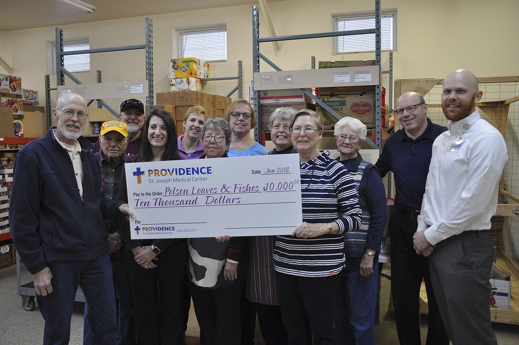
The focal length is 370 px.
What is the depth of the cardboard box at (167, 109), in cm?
569.5
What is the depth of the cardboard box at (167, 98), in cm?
582.8
